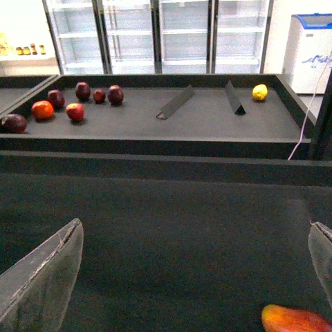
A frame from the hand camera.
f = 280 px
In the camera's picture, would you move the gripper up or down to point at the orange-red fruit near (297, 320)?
down

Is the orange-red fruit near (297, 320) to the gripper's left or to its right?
right

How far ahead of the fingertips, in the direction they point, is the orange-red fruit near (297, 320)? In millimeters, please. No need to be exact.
177 mm

